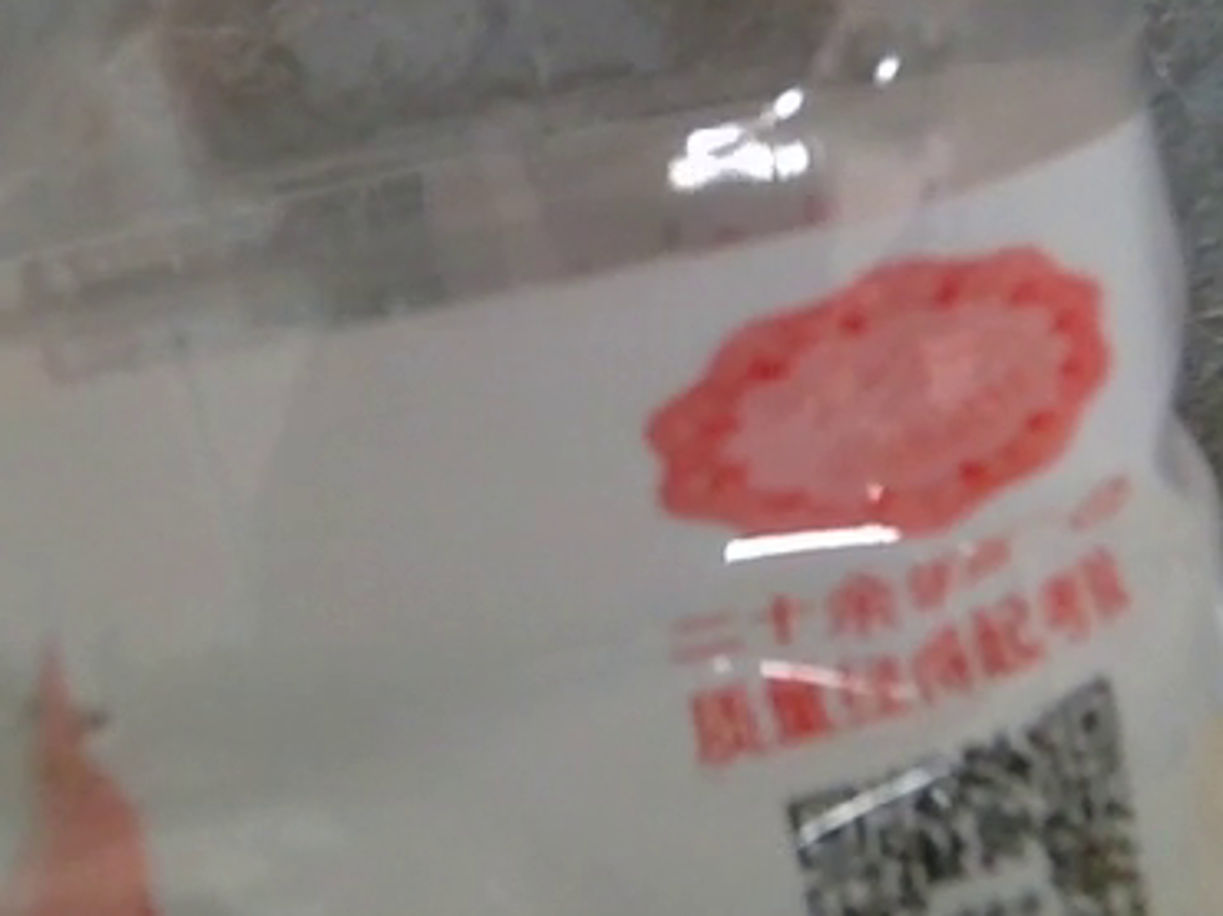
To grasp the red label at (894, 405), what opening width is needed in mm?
12
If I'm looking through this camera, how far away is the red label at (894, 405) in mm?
60
